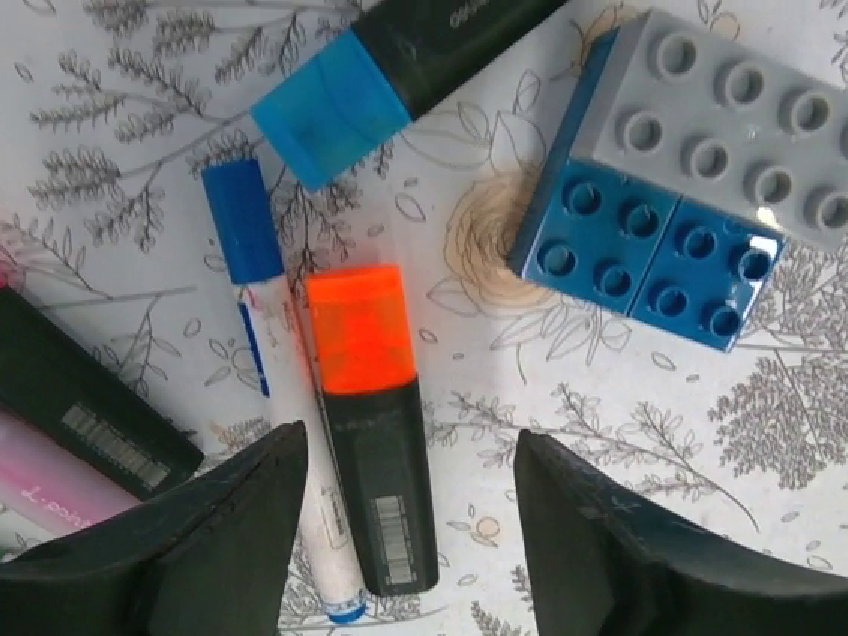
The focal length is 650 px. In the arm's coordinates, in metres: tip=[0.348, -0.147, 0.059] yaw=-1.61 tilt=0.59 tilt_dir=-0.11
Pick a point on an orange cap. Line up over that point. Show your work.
Orange cap: at (357, 293)
Where the gripper would land: (401, 401)
Error right in the picture: about -0.011 m
Error up in the picture: about 0.031 m
Picture right, in the arm's axes = (cos(yaw), sin(yaw)) = (cos(-1.61), sin(-1.61)) = (-0.039, -0.999)
Picture up, in the arm's axes = (-sin(yaw), cos(yaw)) = (0.999, -0.039)
Move = error right * picture right + error up * picture up = -0.011 * (-0.039, -0.999) + 0.031 * (0.999, -0.039) = (0.031, 0.010) m
New position = tip + move = (0.348, -0.147) + (0.031, 0.010) = (0.379, -0.137) m
Distance to move = sqrt(0.031^2 + 0.010^2) = 0.033 m
Lined up before moving (within 0.02 m)? 0.033 >= 0.02, so no
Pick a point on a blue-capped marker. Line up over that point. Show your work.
Blue-capped marker: at (233, 179)
Where the gripper would land: (401, 401)
Error right in the picture: about -0.042 m
Error up in the picture: about 0.059 m
Picture right, in the arm's axes = (cos(yaw), sin(yaw)) = (cos(-1.61), sin(-1.61)) = (-0.039, -0.999)
Picture up, in the arm's axes = (-sin(yaw), cos(yaw)) = (0.999, -0.039)
Move = error right * picture right + error up * picture up = -0.042 * (-0.039, -0.999) + 0.059 * (0.999, -0.039) = (0.061, 0.040) m
New position = tip + move = (0.348, -0.147) + (0.061, 0.040) = (0.409, -0.107) m
Distance to move = sqrt(0.061^2 + 0.040^2) = 0.073 m
Lined up before moving (within 0.02 m)? 0.073 >= 0.02, so no
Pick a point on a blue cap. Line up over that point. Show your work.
Blue cap: at (330, 113)
Where the gripper would land: (401, 401)
Error right in the picture: about -0.017 m
Error up in the picture: about 0.075 m
Picture right, in the arm's axes = (cos(yaw), sin(yaw)) = (cos(-1.61), sin(-1.61)) = (-0.039, -0.999)
Picture up, in the arm's axes = (-sin(yaw), cos(yaw)) = (0.999, -0.039)
Move = error right * picture right + error up * picture up = -0.017 * (-0.039, -0.999) + 0.075 * (0.999, -0.039) = (0.076, 0.014) m
New position = tip + move = (0.348, -0.147) + (0.076, 0.014) = (0.424, -0.133) m
Distance to move = sqrt(0.076^2 + 0.014^2) = 0.077 m
Lined up before moving (within 0.02 m)? 0.077 >= 0.02, so no
